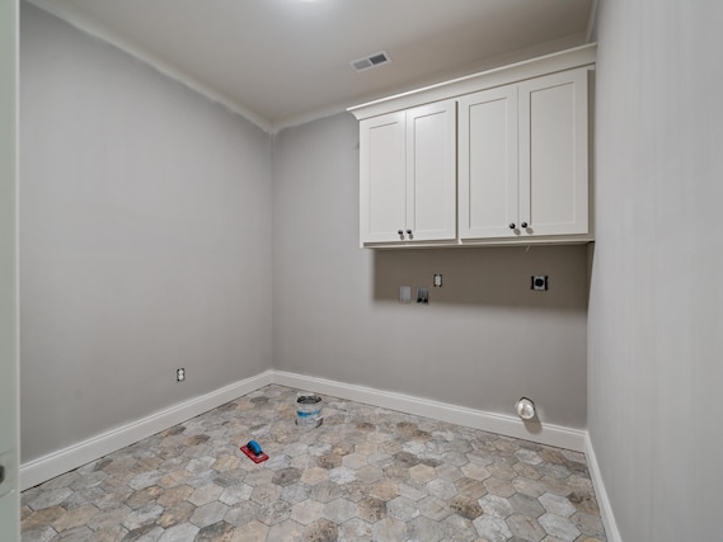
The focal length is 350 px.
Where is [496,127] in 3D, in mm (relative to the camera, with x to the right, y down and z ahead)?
(891, -944, 2265)

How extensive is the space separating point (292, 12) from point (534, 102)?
63.3 inches

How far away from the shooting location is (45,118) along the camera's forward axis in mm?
2100

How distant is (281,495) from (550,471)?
158cm

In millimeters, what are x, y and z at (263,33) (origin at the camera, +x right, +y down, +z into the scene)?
(-662, -1617, 2388)

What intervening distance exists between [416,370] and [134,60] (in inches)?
125

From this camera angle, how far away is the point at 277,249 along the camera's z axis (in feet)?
12.2

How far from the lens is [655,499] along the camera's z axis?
98 cm

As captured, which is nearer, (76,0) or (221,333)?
(76,0)

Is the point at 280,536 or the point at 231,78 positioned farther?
the point at 231,78

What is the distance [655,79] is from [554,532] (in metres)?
1.88

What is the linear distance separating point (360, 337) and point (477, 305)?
1110mm

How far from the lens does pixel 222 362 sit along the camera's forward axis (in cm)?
319

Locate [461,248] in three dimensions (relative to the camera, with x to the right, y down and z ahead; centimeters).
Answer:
(80, -18, 272)

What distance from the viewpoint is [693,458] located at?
768 mm

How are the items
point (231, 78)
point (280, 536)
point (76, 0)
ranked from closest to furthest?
point (280, 536) < point (76, 0) < point (231, 78)

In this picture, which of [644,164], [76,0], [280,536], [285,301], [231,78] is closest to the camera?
[644,164]

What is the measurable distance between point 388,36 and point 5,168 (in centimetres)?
250

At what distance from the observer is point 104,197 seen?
7.77 ft

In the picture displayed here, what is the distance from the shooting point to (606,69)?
1672 millimetres

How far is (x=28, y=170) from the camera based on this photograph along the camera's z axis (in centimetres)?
203

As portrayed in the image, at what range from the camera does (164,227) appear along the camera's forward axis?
273 cm

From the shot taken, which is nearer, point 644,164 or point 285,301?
point 644,164
